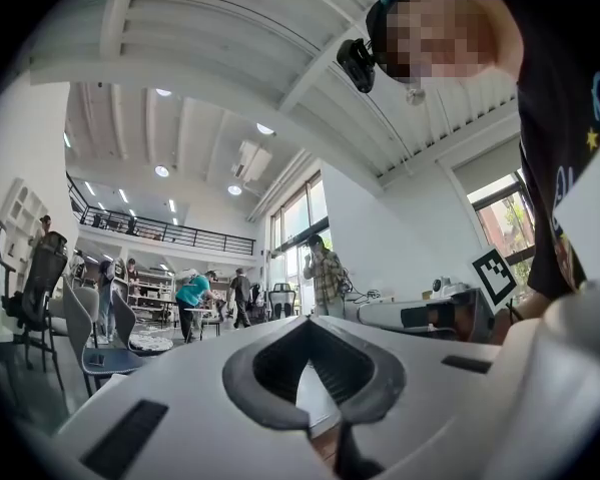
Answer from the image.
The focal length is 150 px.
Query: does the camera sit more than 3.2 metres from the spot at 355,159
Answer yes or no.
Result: no
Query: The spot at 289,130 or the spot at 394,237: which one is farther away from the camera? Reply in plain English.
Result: Between the spot at 289,130 and the spot at 394,237, the object deeper in the scene is the spot at 394,237.
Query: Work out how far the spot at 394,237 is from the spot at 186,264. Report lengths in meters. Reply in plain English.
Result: The 3D distance between the spot at 394,237 and the spot at 186,264 comes to 7.0 metres.
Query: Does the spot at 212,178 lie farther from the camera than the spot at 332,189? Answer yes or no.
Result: yes
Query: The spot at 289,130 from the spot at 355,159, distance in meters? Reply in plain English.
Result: The distance from the spot at 289,130 to the spot at 355,159 is 1.0 metres.
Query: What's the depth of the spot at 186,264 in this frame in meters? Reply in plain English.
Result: The distance between the lens and the spot at 186,264 is 5.4 metres.
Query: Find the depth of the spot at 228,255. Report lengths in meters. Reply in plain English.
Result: Looking through the camera, the spot at 228,255 is about 5.8 metres away.
